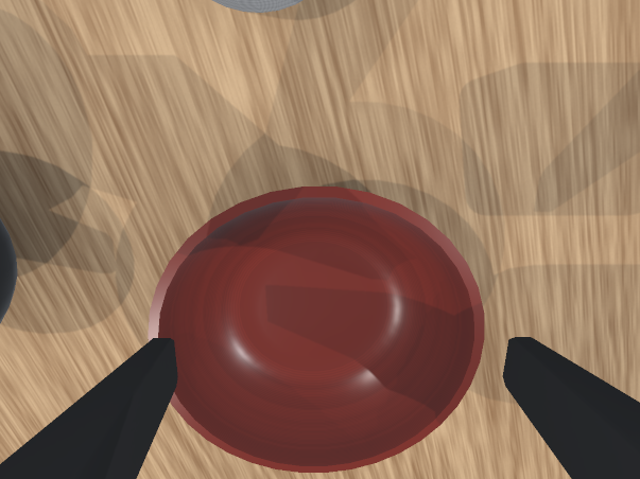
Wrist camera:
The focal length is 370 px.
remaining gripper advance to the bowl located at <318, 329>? 0.040 m
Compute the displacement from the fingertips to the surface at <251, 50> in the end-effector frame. 0.025 m left; 0.079 m up; 0.039 m forward
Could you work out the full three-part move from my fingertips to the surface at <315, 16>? 0.006 m left; 0.088 m up; 0.039 m forward
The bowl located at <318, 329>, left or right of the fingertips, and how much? 0.003 m left
